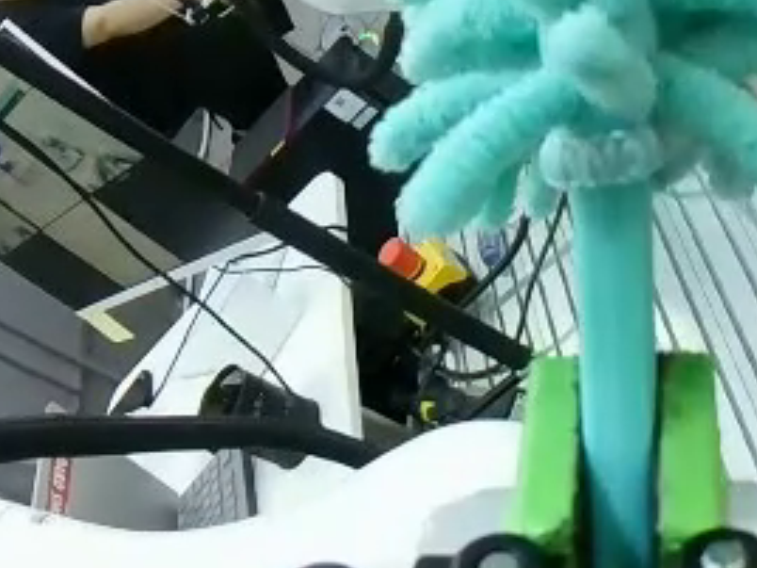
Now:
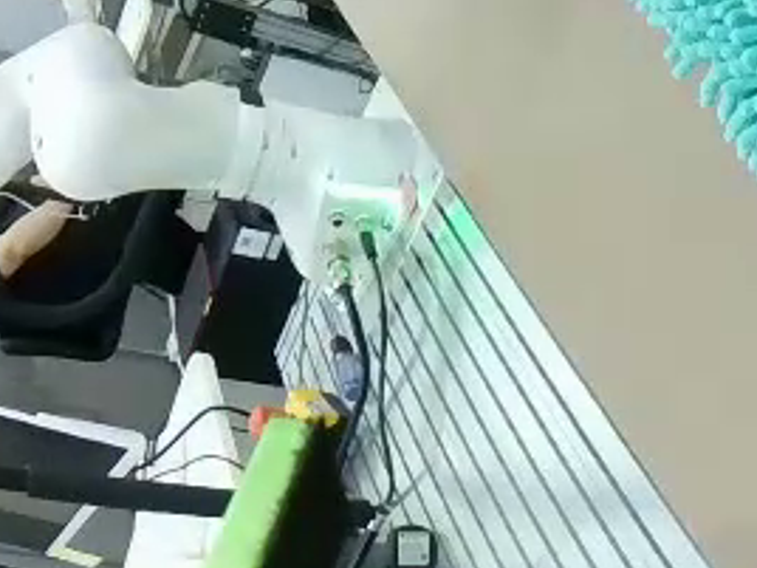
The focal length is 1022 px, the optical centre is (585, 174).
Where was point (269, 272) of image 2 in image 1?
[347, 139]
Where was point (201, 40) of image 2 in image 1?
out of view
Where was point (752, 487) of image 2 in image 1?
out of view
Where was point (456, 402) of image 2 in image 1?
hidden
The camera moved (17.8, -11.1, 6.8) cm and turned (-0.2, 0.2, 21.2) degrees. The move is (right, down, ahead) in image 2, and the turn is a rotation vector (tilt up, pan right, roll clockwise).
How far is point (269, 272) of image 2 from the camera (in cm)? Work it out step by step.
In image 1: (347, 139)
Lens distortion: too large to triangulate
Depth by eye ≈ 233.5 cm
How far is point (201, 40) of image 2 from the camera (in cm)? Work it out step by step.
In image 1: out of view, so can't triangulate
Depth by eye ≈ 242.4 cm
